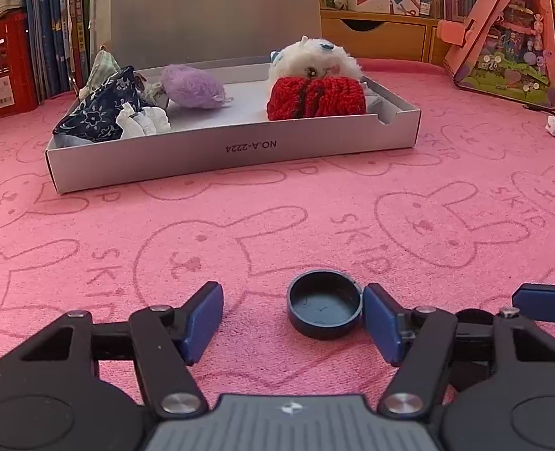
dist the grey open box at (244, 153) to the pink rabbit-print cloth at (345, 209)?
around 3.3 in
Please compare the pink rabbit-print cloth at (345, 209) and the small round black cap at (324, 310) and say which is nearer to the camera.
the small round black cap
Let me know the depth of the pink toy house at (511, 32).
around 16.3 in
